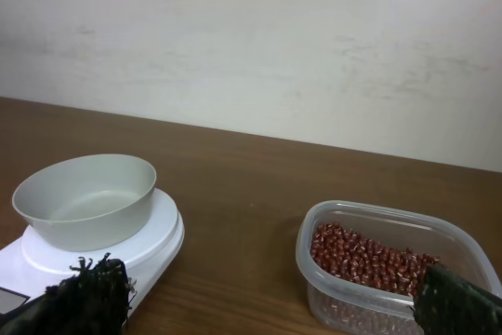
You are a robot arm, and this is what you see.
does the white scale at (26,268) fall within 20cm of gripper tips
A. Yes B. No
B. No
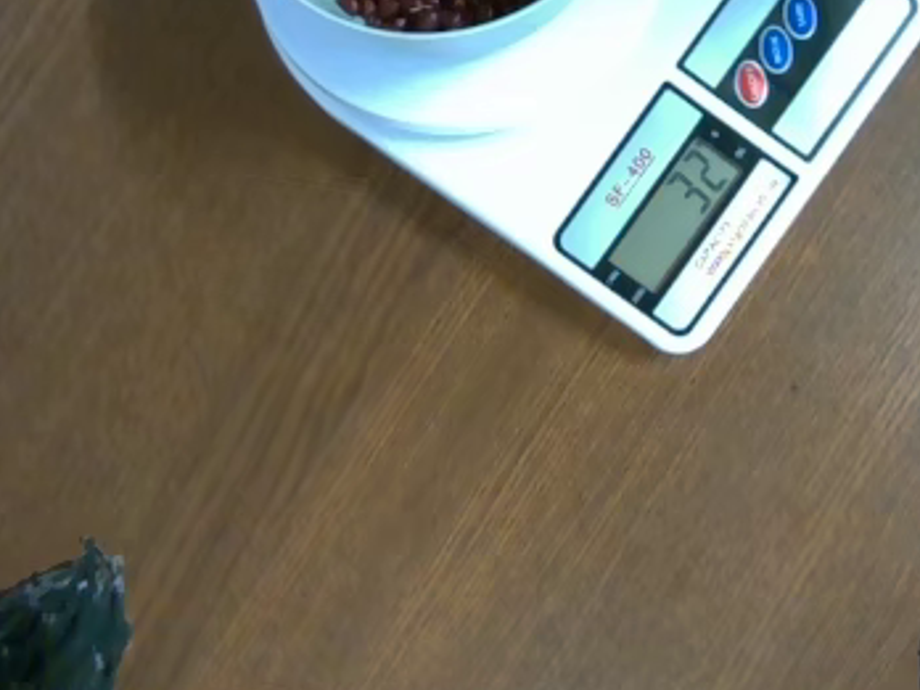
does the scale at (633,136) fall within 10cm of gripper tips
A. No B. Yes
A. No
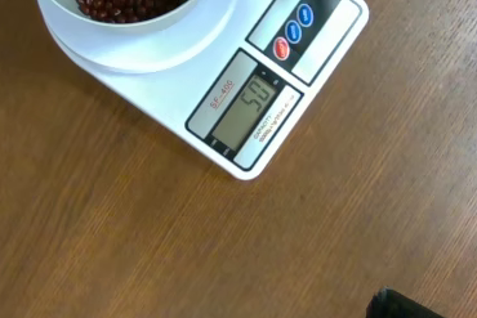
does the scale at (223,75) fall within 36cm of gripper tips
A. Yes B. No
A. Yes
